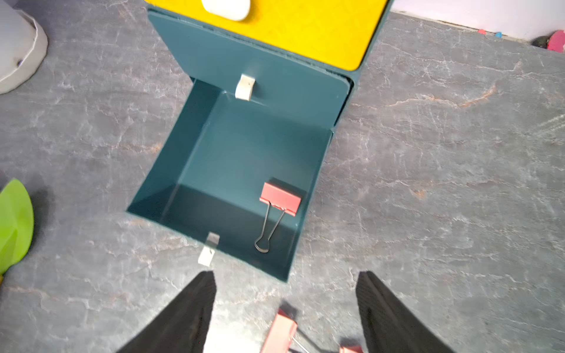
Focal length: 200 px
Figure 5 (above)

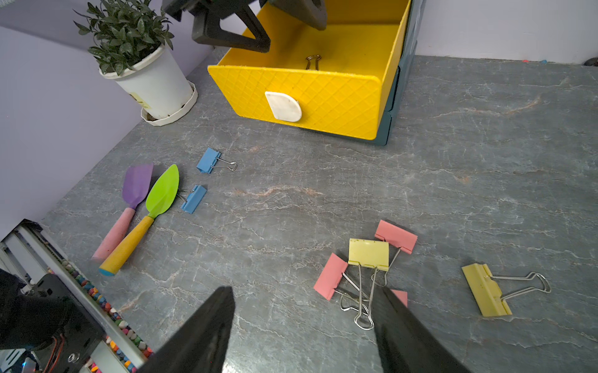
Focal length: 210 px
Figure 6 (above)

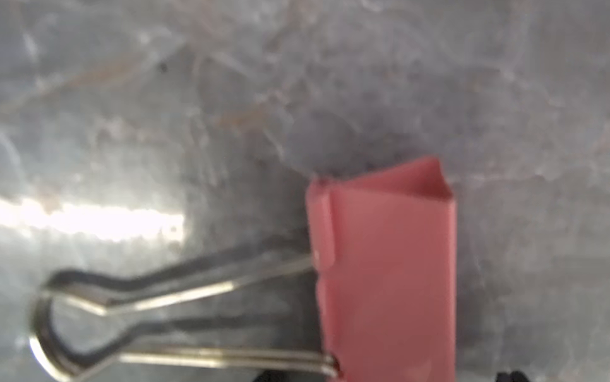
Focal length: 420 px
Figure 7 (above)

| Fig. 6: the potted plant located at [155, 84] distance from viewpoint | 502 mm |
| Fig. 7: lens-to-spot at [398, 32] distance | 73 mm |
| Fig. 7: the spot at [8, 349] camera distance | 96 mm |
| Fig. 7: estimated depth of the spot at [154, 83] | 77 mm |
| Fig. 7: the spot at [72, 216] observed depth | 85 mm |
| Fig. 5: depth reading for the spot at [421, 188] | 273 mm |
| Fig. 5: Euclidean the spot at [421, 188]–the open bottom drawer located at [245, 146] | 254 mm |
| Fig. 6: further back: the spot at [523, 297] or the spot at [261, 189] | The spot at [261, 189] |
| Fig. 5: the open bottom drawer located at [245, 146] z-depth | 293 mm |
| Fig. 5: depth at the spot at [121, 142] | 298 mm |
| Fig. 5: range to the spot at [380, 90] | 315 mm |
